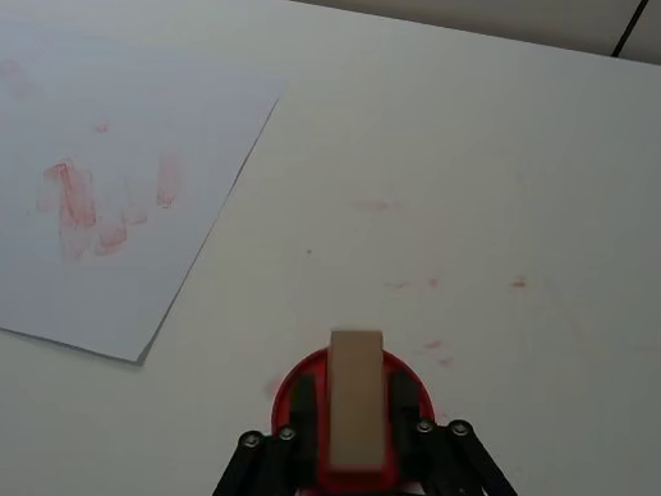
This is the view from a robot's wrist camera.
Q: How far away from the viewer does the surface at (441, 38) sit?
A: 360 mm
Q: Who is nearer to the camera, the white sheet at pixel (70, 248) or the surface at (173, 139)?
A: the white sheet at pixel (70, 248)
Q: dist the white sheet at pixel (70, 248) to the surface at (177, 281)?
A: 59 mm
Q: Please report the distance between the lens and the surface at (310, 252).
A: 261 mm
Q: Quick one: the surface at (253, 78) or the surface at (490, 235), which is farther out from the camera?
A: the surface at (253, 78)
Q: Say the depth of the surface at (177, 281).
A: 250 mm
